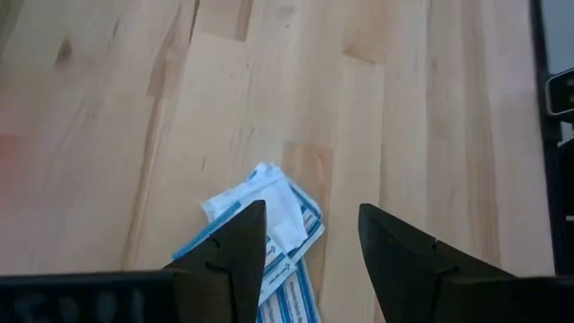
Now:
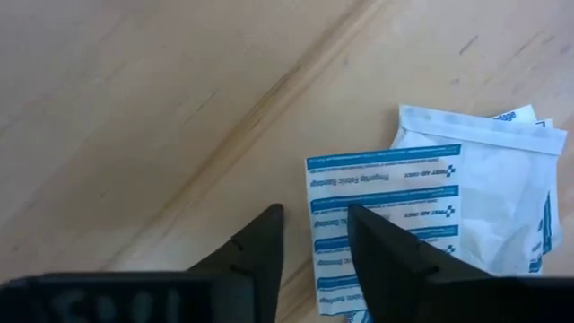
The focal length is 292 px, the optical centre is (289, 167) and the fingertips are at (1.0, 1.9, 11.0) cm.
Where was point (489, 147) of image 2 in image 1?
[253, 193]
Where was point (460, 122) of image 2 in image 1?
[232, 192]
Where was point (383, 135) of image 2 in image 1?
[201, 218]
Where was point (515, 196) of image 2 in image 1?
[281, 204]
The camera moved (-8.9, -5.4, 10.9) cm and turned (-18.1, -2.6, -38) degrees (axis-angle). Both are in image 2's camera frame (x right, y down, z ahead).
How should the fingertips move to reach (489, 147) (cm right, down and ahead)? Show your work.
Same point in image 1: (253, 193)
Lens distortion: small
Without the rotation = (253, 193) rotated by (18.1, 2.6, 38) degrees = (286, 82)
Parallax in x = 286 - 489 = -203 px
Pixels from centre = 286 - 289 = -3 px
Depth = (focal length * move right - pixels from centre * move ahead) / parallax = (292 * (-8.9) - (-3) * 10.9) / (-203) = (-2598.8 - (-32.7)) / (-203) = -2566.1 / (-203) = 12.6 cm
Right of the camera = (x - centre x) * depth / focal length = (489 - 289) * 12.6 / 292 = 8.6 cm
Down from the camera = (y - centre y) * depth / focal length = (147 - 167) * 12.6 / 292 = -0.9 cm
From the fingertips = (right, down, depth) - fingertips = (8.6, -0.9, 12.6) - (1.0, 1.9, 11.0) = (7.6, -2.8, 1.6) cm
Is that point where the fingertips would close? no
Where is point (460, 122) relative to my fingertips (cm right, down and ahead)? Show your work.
Same point in image 1: (232, 192)
Lens distortion: small
Without the rotation = (232, 192) rotated by (18.1, 2.6, 38) degrees = (270, 67)
Parallax in x = 270 - 460 = -190 px
Pixels from centre = 270 - 289 = -19 px
Depth = (focal length * move right - pixels from centre * move ahead) / parallax = (292 * (-8.9) - (-19) * 10.9) / (-190) = (-2598.8 - (-207.1)) / (-190) = -2391.7 / (-190) = 12.6 cm
Right of the camera = (x - centre x) * depth / focal length = (460 - 289) * 12.6 / 292 = 7.4 cm
Down from the camera = (y - centre y) * depth / focal length = (122 - 167) * 12.6 / 292 = -1.9 cm
From the fingertips = (right, down, depth) - fingertips = (7.4, -1.9, 12.6) - (1.0, 1.9, 11.0) = (6.4, -3.8, 1.6) cm
Is that point where the fingertips would close? no
